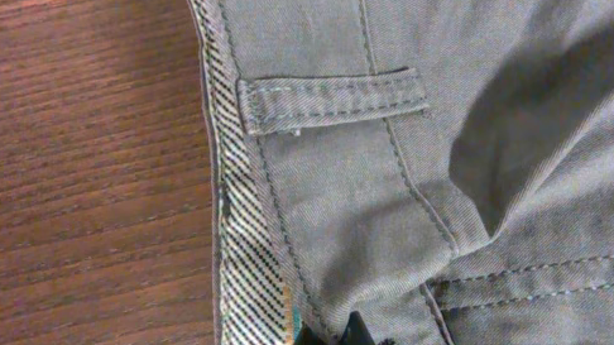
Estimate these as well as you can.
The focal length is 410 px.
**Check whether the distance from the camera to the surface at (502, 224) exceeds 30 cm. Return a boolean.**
False

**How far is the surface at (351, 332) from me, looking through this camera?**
7.7 cm.

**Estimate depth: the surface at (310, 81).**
12.6 cm.

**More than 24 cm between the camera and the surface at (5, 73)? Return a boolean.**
False

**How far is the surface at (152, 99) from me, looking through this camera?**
12.6 cm.

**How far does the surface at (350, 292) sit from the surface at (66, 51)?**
11.0 cm.

